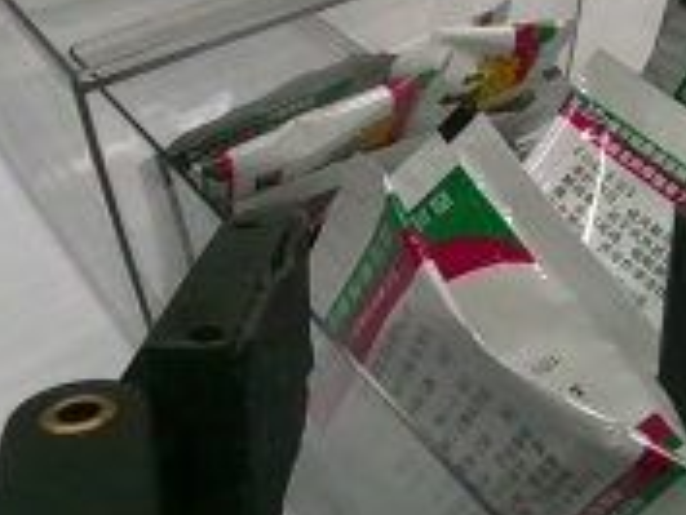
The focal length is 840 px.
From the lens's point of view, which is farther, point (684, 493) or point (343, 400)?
point (343, 400)

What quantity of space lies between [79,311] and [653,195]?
188 mm

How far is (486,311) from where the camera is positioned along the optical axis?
0.15m

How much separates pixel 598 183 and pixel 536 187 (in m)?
0.02

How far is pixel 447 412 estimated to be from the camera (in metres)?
0.14

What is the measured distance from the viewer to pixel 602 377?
145mm

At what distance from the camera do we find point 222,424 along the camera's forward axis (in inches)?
2.94

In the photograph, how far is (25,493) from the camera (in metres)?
0.06

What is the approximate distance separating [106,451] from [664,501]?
8.8 centimetres

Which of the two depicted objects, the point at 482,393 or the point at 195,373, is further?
the point at 482,393

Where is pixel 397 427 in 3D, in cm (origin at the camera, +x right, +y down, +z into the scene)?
(1.0, 3.0, 14.8)

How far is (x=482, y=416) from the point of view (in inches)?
5.25

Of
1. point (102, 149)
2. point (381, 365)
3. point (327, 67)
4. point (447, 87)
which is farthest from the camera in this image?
point (447, 87)

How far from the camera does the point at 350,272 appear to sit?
0.494 feet

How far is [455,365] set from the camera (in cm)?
13.1

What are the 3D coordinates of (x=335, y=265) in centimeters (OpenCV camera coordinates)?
(-0.1, 0.1, 15.5)

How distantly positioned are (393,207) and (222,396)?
6.8cm

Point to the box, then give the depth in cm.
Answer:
(168, 106), 18.6 cm
